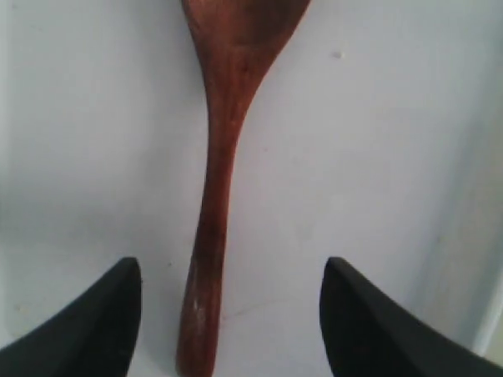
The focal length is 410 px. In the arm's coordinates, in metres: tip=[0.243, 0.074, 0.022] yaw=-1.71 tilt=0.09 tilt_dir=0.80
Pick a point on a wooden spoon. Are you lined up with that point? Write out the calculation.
Wooden spoon: at (219, 192)
Going straight down, the gripper lands at: (238, 243)
Error right in the image: about -0.006 m
Error up in the image: about 0.022 m
Image right, in the arm's axes = (cos(yaw), sin(yaw)) = (cos(-1.71), sin(-1.71)) = (-0.139, -0.990)
Image up, in the arm's axes = (-sin(yaw), cos(yaw)) = (0.990, -0.139)
Move = error right * image right + error up * image up = -0.006 * (-0.139, -0.990) + 0.022 * (0.990, -0.139) = (0.023, 0.003) m
New position = tip + move = (0.243, 0.074) + (0.023, 0.003) = (0.266, 0.077) m
Length of the move = sqrt(0.023^2 + 0.003^2) = 0.023 m
Lined up (within 0.02 m)? 0.023 >= 0.02, so no
